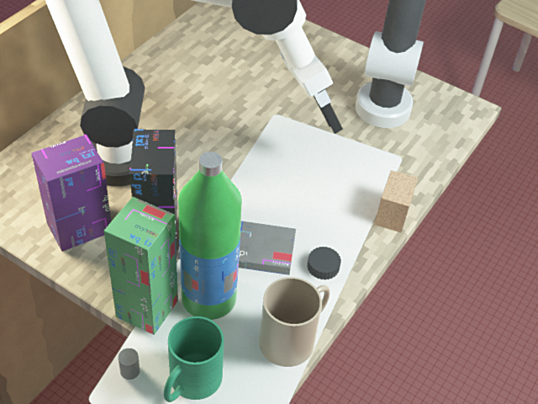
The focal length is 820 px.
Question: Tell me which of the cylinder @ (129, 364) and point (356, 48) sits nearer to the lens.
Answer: The cylinder @ (129, 364) is in front.

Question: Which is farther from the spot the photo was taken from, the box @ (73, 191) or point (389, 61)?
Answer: point (389, 61)

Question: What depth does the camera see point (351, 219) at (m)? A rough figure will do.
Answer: 1.4 meters, roughly.

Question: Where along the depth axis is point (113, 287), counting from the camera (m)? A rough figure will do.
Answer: I'd estimate 1.2 meters.

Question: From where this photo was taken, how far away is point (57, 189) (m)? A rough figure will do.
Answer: That's 1.2 meters.

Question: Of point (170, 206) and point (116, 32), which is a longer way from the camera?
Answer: Farther: point (116, 32)

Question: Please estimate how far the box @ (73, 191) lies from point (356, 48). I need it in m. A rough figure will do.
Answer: roughly 0.8 meters

